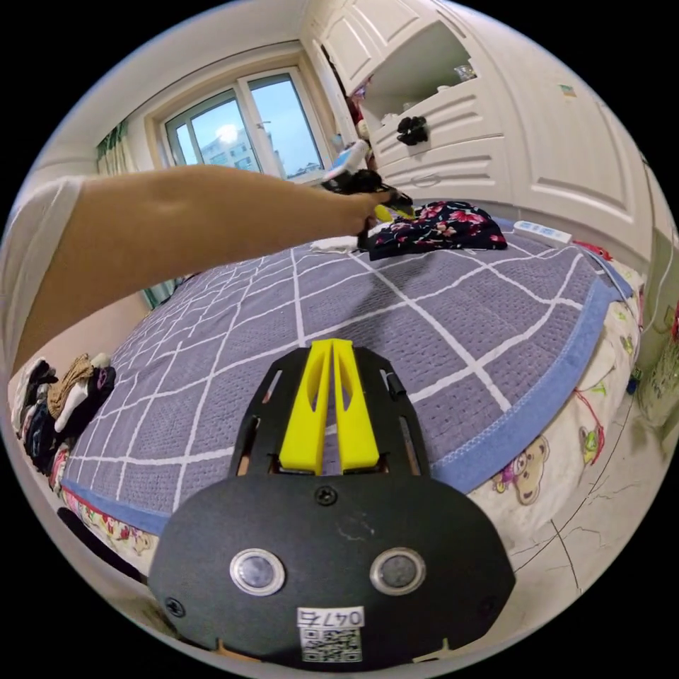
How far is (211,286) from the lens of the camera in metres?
1.065

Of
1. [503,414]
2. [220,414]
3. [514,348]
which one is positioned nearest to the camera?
[503,414]

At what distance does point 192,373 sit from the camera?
1.251ft

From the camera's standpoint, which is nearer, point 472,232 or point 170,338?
point 472,232

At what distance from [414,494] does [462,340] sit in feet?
0.804

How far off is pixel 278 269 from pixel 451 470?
84.9 centimetres

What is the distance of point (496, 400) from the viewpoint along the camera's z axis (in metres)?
0.163

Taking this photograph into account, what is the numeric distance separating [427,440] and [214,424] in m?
0.289

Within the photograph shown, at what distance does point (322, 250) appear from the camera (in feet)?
2.490

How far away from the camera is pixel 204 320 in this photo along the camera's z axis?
24.63 inches

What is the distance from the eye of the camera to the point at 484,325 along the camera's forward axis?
240 mm

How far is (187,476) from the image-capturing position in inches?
7.35

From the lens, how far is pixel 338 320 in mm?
364

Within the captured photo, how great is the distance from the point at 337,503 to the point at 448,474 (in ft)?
0.485

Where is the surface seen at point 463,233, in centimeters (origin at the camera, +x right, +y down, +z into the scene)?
(34.3, -30.8, 44.4)

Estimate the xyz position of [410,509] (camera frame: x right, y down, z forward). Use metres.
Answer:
(0.019, 0.044, 0.040)

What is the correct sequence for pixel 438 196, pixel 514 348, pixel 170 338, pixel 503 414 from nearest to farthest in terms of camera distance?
pixel 503 414, pixel 514 348, pixel 170 338, pixel 438 196

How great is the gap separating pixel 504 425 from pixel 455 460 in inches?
2.37

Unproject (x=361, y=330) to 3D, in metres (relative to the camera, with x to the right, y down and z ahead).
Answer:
(0.032, -0.021, 0.320)

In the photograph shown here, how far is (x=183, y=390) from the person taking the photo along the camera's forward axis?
13.48 inches

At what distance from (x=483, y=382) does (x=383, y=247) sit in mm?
486

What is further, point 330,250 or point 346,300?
point 330,250

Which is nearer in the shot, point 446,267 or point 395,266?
point 446,267
